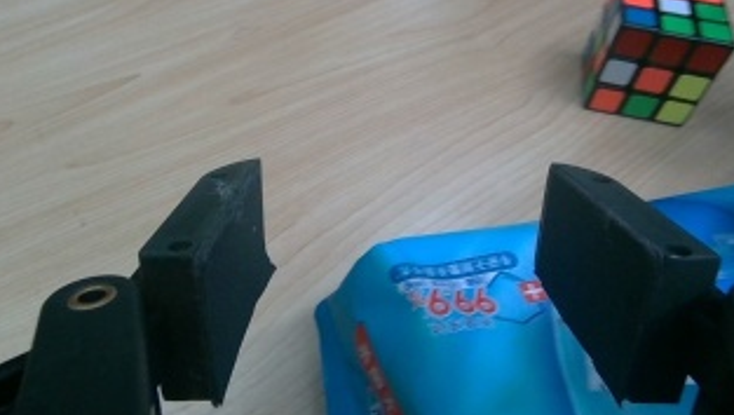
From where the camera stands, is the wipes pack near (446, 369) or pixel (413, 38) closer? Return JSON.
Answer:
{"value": "wipes pack near (446, 369)"}
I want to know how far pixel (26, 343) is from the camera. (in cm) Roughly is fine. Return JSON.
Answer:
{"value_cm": 20}
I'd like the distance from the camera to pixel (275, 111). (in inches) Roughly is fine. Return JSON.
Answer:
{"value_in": 11}
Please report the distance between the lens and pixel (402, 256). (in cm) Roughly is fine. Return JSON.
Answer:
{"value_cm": 16}
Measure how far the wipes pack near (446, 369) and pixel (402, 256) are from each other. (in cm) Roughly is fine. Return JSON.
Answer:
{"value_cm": 4}
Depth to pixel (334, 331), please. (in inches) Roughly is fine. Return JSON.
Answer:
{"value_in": 7}
